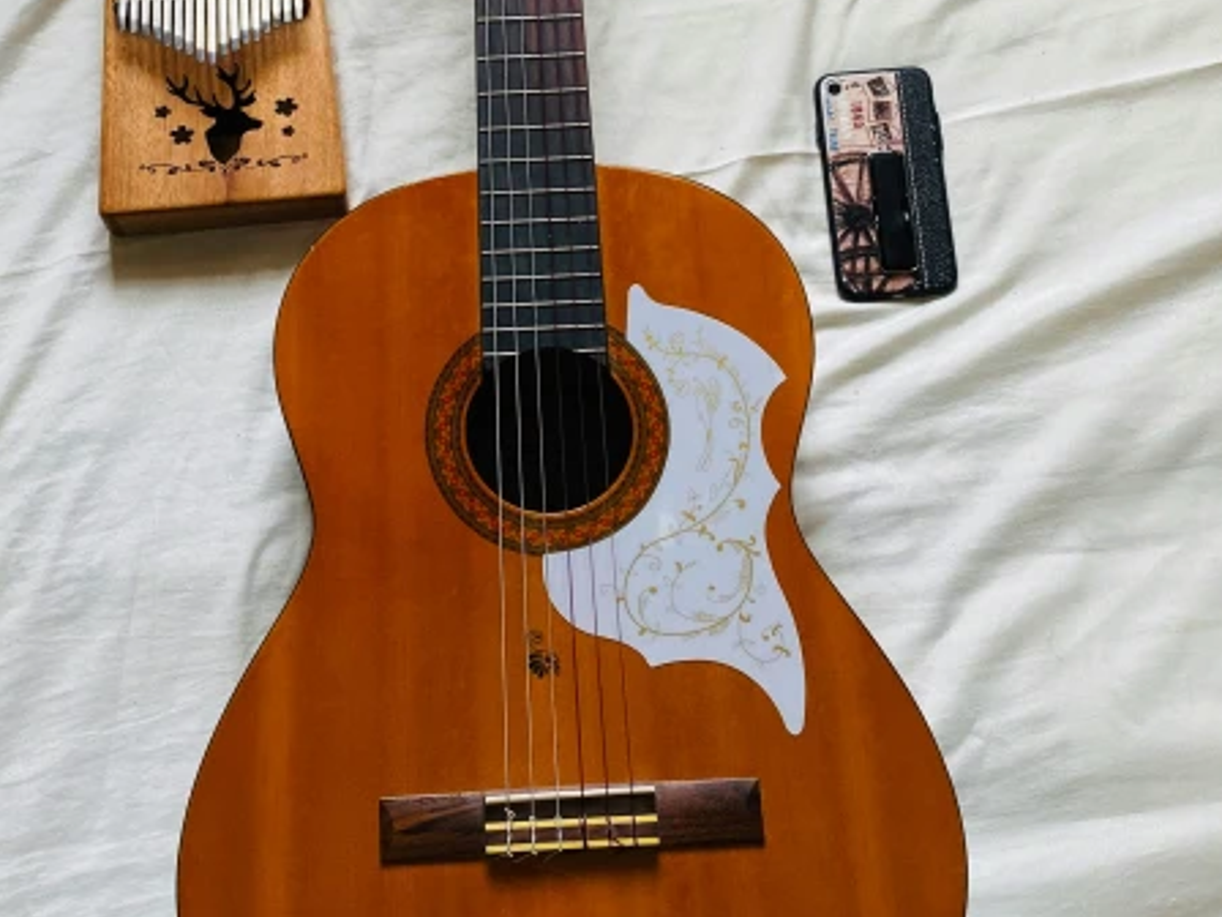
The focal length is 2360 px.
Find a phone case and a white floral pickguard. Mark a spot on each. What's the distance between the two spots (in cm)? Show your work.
Phone case: pixel (885, 184), depth ≈ 146.9 cm
White floral pickguard: pixel (694, 519), depth ≈ 128.0 cm
Difference in the image plane ≈ 23.2 cm
Depth difference = 146.9 − 128.0 = 18.9 cm
Straight-line distance = √(difference in the image plane² + depth difference²) = √(23.2² + 18.9²) = 29.9 cm
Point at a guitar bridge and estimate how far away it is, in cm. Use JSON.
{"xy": [568, 820], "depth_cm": 121.0}
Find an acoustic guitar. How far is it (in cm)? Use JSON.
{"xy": [560, 609], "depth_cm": 125.6}
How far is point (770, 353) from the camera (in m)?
1.325
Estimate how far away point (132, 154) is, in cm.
145.1
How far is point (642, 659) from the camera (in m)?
1.247
